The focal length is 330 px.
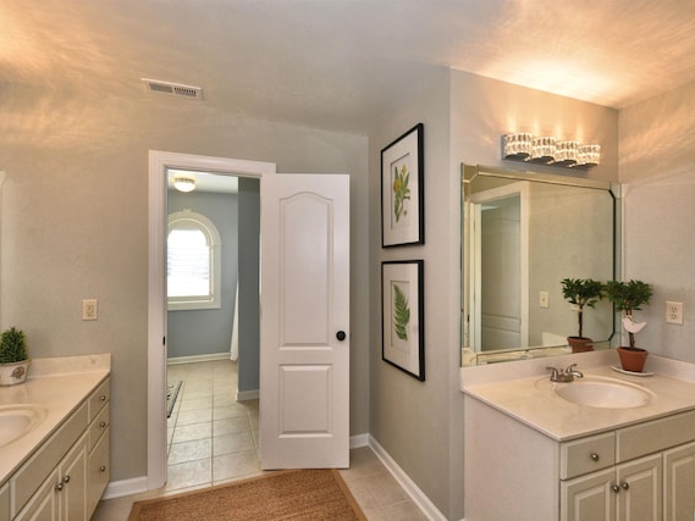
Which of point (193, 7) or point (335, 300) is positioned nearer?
point (193, 7)

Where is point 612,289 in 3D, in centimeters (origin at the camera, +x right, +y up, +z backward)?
(161, -18, -208)

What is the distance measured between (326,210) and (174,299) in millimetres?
3661

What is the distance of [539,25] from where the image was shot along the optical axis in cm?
144

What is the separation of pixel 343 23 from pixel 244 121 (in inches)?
44.1

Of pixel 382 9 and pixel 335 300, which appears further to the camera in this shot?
pixel 335 300

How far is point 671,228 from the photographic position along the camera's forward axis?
6.57 ft

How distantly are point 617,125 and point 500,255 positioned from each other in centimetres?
131

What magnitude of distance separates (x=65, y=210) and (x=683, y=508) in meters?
3.48

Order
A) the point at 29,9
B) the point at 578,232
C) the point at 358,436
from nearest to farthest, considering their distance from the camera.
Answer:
the point at 29,9, the point at 578,232, the point at 358,436

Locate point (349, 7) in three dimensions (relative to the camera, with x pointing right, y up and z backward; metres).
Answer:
(0.01, 1.01, -1.32)

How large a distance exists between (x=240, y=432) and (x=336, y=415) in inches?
41.0

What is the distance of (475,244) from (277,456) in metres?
1.90

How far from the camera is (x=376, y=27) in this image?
1445 millimetres

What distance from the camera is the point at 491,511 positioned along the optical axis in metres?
1.58

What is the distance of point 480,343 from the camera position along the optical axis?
181 cm

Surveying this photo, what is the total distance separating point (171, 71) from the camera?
5.69 feet

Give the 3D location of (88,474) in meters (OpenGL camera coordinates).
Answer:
(-1.29, -1.06, -1.59)

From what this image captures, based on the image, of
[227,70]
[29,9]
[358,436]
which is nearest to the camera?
[29,9]

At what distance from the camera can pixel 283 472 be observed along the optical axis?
2224 mm

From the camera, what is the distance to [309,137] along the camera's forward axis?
2.48 meters

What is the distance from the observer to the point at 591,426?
4.39 ft
